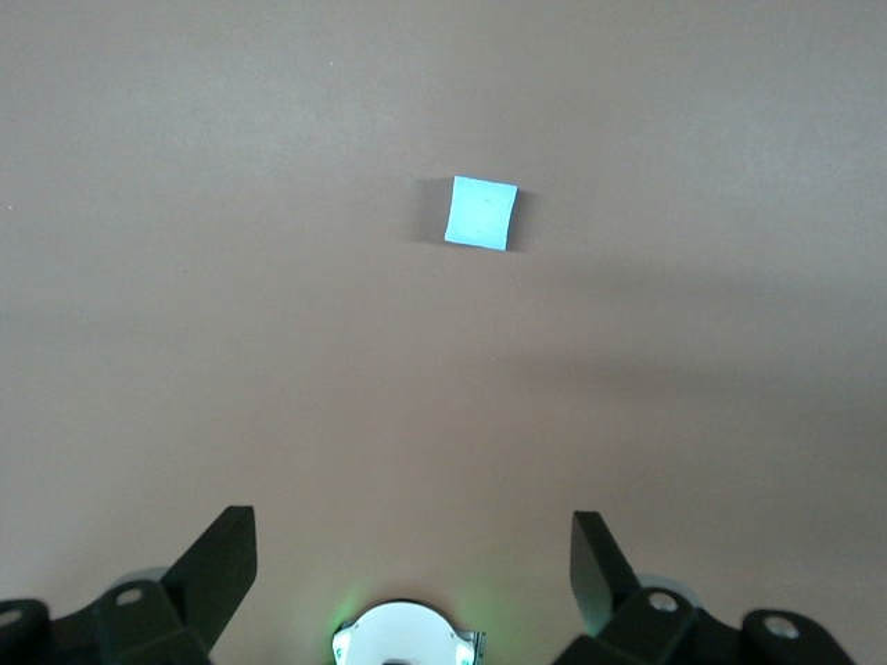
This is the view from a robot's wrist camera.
Q: So how far away from us is the light blue block in this picture?
A: Approx. 509 millimetres.
Q: Is the light blue block's width under 100 millimetres? (Y/N)
A: Y.
